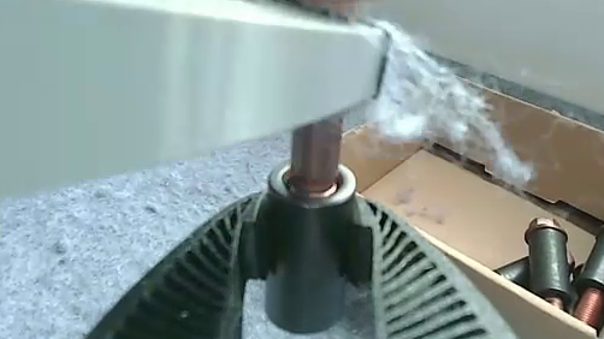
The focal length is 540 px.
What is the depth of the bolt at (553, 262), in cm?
24.9
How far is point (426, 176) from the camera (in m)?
0.360
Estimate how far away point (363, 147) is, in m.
0.323
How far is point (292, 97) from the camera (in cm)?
8.0
